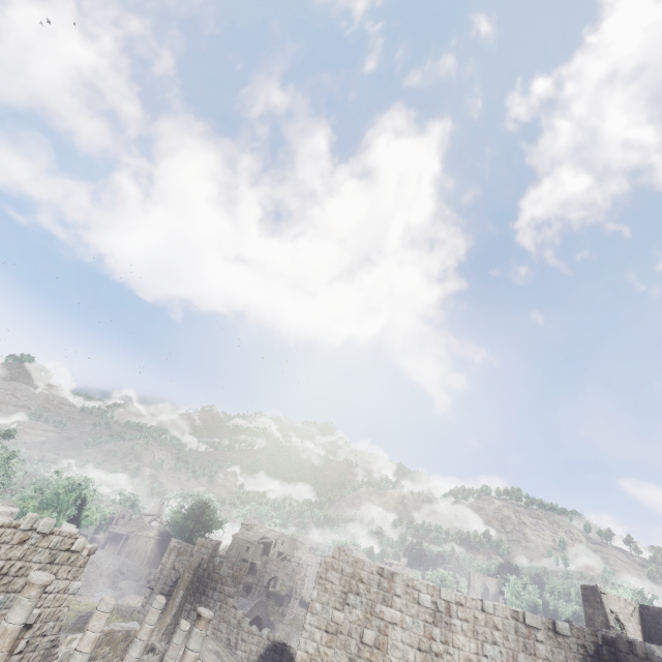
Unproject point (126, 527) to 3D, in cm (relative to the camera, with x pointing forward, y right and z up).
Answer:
(6619, -4085, -3920)

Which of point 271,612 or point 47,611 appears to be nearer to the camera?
point 47,611

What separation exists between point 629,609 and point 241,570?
34531mm

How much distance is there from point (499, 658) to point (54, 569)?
52.8 ft

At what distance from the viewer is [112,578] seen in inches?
2093

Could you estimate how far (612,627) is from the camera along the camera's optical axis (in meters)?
26.0

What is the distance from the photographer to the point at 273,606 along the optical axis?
174ft

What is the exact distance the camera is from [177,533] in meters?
63.3

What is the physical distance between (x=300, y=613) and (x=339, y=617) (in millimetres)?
51879

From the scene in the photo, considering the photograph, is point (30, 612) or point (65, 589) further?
point (65, 589)

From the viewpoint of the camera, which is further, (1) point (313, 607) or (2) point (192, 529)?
(2) point (192, 529)

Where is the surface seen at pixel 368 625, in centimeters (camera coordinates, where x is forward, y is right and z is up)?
(1237, 141, -1100)

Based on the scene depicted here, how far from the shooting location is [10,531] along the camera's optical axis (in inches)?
405

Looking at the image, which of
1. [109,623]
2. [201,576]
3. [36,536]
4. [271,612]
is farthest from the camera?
[271,612]

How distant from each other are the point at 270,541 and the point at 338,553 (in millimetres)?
62465

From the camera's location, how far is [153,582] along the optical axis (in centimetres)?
2991

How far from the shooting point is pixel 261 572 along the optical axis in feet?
180

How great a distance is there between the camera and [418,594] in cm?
1275

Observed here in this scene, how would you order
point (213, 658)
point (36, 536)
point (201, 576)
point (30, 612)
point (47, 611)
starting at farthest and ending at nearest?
point (201, 576) → point (213, 658) → point (47, 611) → point (36, 536) → point (30, 612)

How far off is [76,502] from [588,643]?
33002 mm

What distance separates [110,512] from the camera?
29.6 meters

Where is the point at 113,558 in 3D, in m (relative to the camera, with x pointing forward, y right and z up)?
(57.19, -37.62, -39.23)

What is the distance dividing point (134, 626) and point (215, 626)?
17.4ft
